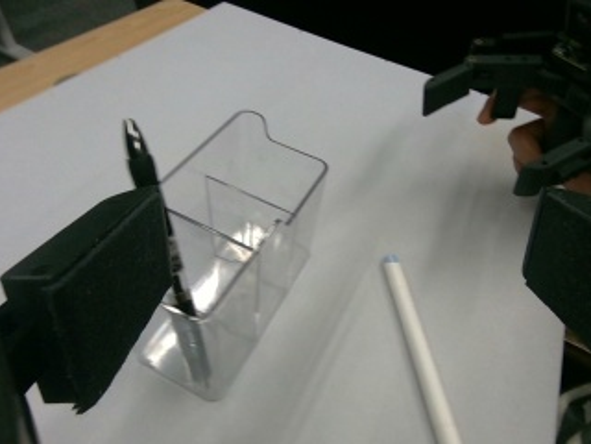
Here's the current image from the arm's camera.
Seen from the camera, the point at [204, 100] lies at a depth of 42.1 centimetres.
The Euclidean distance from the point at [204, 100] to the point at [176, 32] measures 15.5 centimetres.
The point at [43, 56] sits 48.1 centimetres from the camera.
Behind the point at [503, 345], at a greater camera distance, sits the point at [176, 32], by 24.7 centimetres.
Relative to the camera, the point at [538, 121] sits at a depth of 30.4 centimetres.
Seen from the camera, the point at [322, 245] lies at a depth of 31.0 centimetres.
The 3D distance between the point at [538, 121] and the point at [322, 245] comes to 19.6 centimetres.
